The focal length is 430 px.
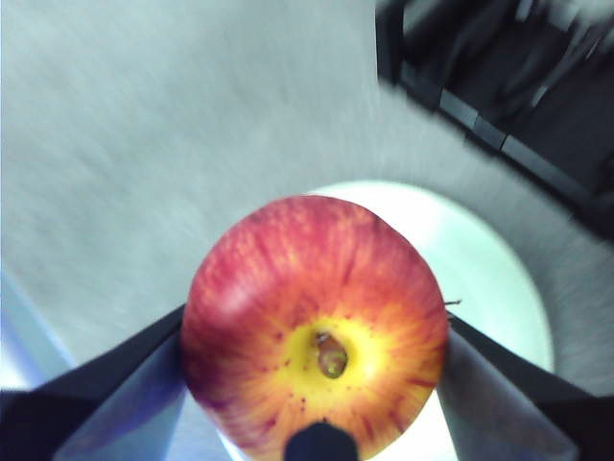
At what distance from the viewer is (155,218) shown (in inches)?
12.78

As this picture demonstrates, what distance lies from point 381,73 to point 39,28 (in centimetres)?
32.0

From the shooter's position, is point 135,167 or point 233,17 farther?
point 233,17

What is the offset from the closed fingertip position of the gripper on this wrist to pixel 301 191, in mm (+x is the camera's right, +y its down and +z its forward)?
(-9, -53, 178)

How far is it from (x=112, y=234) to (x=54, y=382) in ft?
0.88

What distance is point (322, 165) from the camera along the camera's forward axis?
31.4 centimetres

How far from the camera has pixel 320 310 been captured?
101 mm

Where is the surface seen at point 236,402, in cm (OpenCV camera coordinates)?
(-1.8, 4.1, 10.2)

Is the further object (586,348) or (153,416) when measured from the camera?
(586,348)

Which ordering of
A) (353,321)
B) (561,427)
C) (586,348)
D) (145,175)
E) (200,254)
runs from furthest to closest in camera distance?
1. (145,175)
2. (200,254)
3. (586,348)
4. (353,321)
5. (561,427)

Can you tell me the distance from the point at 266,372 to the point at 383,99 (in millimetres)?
264

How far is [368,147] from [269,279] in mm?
230

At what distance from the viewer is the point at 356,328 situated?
103 millimetres

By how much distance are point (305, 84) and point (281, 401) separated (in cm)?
28.0

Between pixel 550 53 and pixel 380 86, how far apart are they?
11.6 centimetres

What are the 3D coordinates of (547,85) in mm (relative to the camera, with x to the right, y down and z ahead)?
(145, -89, 272)

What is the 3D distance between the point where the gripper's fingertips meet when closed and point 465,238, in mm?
166

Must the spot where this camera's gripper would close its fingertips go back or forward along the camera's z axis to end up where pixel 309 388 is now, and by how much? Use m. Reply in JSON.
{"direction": "back", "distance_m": 0.031}

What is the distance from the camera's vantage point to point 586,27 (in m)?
0.30

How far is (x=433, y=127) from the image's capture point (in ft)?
1.02

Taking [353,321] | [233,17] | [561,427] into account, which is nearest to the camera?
[561,427]

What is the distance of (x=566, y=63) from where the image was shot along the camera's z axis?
0.28 metres

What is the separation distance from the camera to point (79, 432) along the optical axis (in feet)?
0.26

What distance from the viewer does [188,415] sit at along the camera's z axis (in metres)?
0.28

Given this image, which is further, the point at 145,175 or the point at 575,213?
the point at 145,175

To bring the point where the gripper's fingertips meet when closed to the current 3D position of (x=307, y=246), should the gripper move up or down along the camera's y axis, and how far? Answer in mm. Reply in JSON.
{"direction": "up", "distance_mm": 22}

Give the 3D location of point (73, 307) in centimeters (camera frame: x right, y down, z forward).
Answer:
(-17.5, 5.7, 31.6)
